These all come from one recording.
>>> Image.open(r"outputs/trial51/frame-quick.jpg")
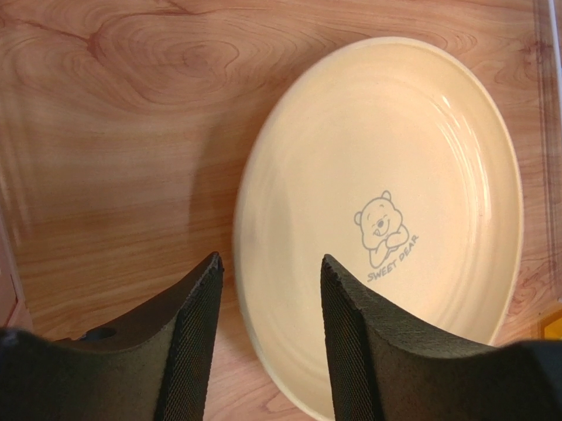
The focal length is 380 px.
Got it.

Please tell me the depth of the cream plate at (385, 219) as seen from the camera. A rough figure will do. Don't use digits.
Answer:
twenty-two centimetres
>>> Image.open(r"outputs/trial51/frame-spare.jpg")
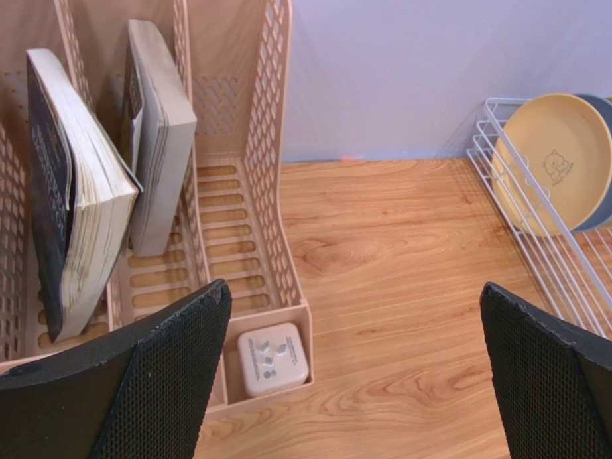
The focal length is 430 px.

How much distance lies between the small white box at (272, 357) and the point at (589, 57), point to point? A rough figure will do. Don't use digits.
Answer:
sixty-three centimetres
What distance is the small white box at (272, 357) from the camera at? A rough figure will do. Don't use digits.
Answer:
forty centimetres
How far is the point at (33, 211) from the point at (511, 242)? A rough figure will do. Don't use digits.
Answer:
sixty-one centimetres
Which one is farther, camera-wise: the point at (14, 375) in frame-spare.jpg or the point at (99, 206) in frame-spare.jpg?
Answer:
the point at (99, 206) in frame-spare.jpg
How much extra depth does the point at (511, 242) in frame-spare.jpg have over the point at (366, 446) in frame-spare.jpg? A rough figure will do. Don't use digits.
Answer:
twenty centimetres
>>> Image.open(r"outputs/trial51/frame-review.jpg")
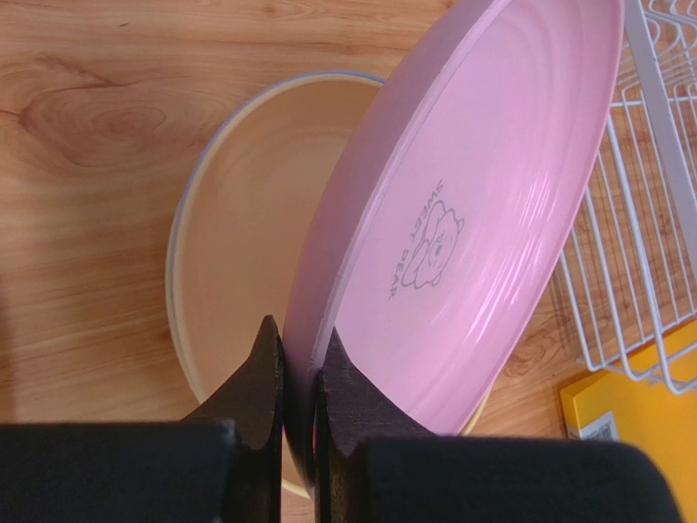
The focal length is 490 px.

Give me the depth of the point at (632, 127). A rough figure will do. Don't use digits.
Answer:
forty-seven centimetres
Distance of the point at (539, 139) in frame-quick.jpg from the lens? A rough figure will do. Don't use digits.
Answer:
thirty-one centimetres
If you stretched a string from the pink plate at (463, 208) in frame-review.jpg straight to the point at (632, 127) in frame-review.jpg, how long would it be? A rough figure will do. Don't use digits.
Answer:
thirty-seven centimetres
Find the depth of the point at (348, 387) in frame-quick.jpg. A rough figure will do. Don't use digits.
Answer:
nine centimetres
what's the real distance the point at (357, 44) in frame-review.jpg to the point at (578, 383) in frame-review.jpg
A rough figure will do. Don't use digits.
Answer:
twenty-nine centimetres
